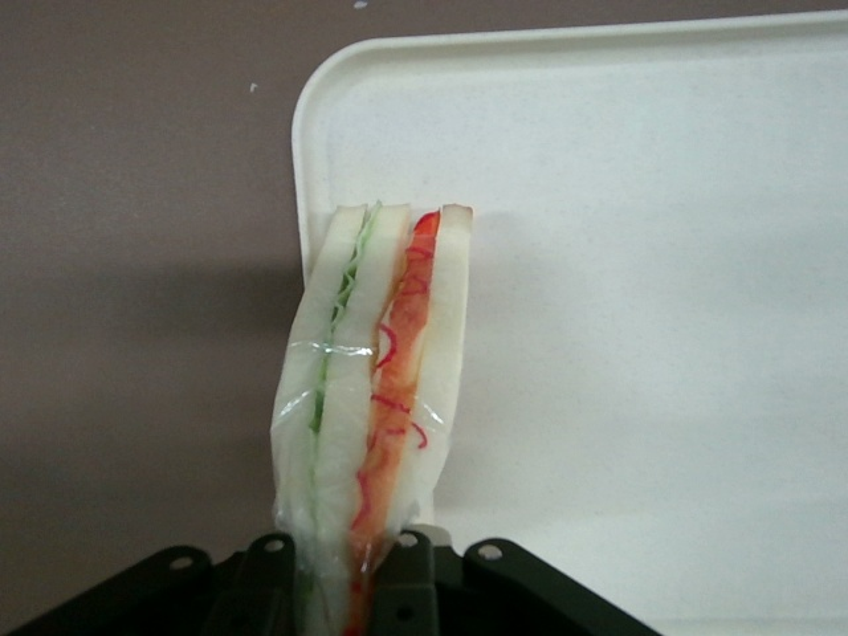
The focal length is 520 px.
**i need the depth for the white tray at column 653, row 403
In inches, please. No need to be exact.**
roughly 8 in

